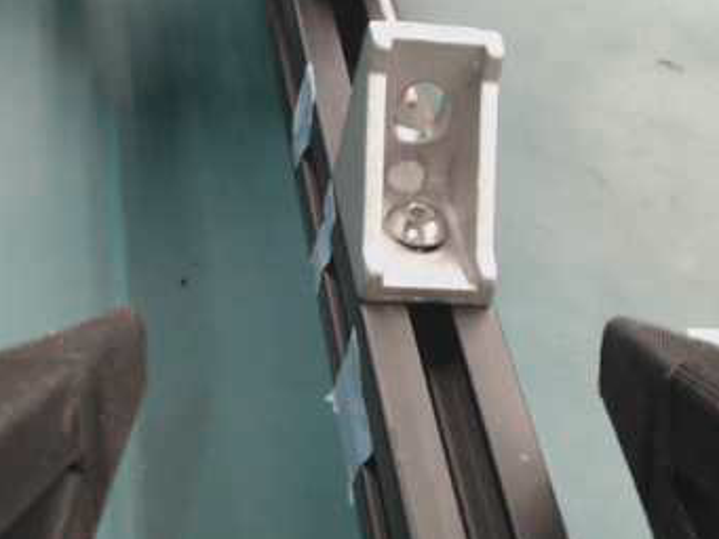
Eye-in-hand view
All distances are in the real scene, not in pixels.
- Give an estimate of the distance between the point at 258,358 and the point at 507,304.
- Approximately 5.1 cm
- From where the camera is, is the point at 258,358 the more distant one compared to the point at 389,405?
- Yes
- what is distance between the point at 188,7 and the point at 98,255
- Approximately 8.6 cm
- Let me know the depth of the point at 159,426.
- Approximately 20.7 cm
